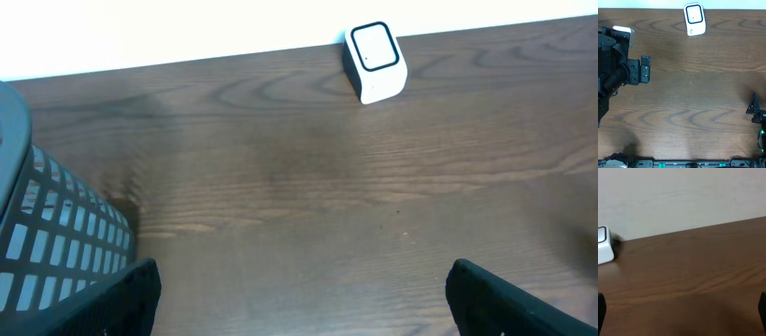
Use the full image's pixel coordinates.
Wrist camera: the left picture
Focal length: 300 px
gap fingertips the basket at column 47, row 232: 276 mm.
